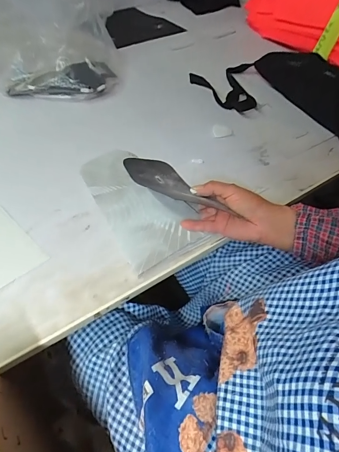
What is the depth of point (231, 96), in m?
0.696
